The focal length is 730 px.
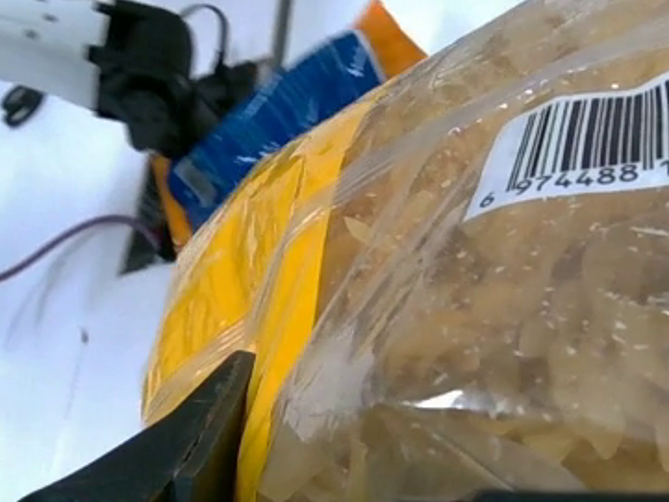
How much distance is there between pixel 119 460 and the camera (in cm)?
8.9

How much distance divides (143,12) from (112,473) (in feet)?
1.671

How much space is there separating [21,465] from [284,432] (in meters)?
0.549

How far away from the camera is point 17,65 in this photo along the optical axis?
0.511 m

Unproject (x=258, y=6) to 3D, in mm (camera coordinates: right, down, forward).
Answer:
(-74, -238, 717)

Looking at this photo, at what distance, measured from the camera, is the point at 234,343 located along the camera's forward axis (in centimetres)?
14.5

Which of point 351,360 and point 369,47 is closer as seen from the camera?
point 351,360

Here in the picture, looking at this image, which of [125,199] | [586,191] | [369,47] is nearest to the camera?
[586,191]

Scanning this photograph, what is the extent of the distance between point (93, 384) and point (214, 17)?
38.7 centimetres

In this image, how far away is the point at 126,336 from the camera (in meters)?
0.587

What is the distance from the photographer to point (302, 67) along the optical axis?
1.575 feet

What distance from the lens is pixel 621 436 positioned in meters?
0.076

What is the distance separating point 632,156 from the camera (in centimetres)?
9.7

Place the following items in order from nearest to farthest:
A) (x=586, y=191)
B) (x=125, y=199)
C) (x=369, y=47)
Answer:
1. (x=586, y=191)
2. (x=369, y=47)
3. (x=125, y=199)

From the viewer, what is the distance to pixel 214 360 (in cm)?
14.6

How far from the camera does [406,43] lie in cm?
49.6

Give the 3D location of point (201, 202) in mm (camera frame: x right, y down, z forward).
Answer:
(-97, -35, 528)

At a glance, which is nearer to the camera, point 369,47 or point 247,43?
point 369,47

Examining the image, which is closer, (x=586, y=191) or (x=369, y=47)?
(x=586, y=191)

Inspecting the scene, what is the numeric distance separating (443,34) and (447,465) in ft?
1.812

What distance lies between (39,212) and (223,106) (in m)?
0.231

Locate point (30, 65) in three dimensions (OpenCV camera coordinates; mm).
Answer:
(-213, -130, 511)

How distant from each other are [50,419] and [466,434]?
0.565 meters
